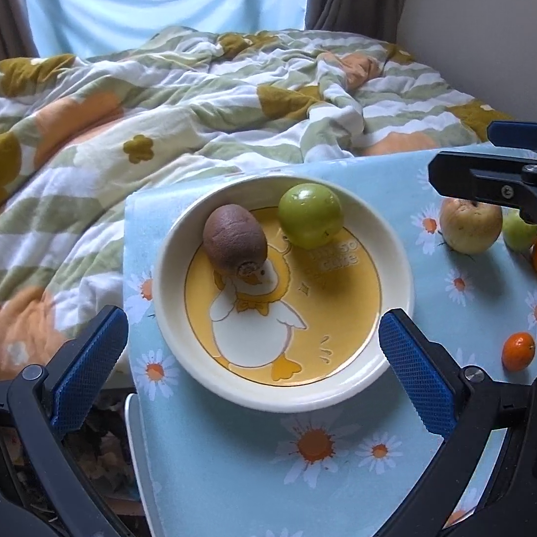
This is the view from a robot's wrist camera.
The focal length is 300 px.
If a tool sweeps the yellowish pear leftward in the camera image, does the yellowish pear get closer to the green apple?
Yes
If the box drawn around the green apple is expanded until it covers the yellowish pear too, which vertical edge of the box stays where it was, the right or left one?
Left
